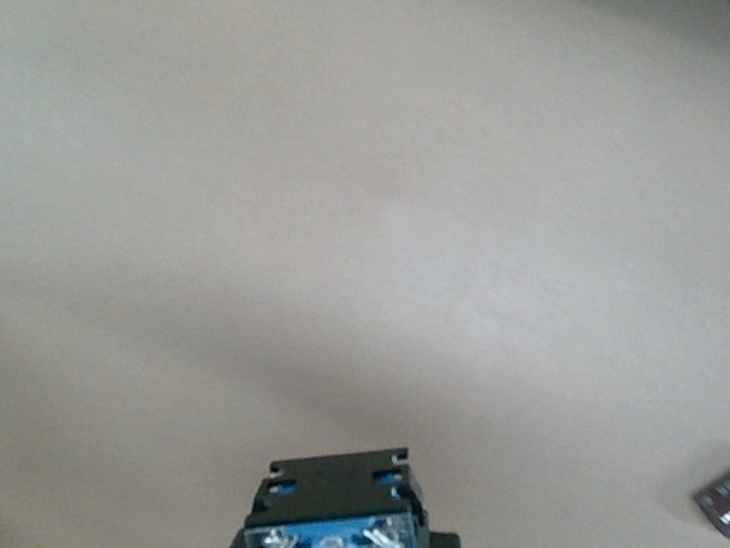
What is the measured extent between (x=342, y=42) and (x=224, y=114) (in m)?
0.092

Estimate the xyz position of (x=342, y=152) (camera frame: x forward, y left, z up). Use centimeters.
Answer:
(44.5, 1.4, 7.9)

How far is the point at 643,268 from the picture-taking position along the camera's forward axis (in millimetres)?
416

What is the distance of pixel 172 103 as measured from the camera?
462 mm

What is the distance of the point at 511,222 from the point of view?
429 millimetres

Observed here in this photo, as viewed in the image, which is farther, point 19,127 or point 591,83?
point 19,127

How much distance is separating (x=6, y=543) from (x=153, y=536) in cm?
10.7

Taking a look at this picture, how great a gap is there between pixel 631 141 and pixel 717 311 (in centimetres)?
12.1

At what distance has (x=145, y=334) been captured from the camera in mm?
454

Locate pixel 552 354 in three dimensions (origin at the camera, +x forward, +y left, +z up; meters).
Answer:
(0.419, -0.120, -0.052)

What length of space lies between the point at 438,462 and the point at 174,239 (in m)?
0.230

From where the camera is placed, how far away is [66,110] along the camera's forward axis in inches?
18.54

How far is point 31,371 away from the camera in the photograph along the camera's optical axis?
18.18 inches

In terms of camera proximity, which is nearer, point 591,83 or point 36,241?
point 591,83

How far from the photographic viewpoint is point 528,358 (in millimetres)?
421

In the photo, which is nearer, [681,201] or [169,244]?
[681,201]

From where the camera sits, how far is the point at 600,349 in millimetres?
416

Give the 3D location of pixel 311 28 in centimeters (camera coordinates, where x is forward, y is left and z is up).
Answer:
(45.3, 3.5, 16.1)

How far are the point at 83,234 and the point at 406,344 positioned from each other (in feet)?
0.762

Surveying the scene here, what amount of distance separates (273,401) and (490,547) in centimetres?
17.1

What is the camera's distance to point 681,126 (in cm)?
42.0
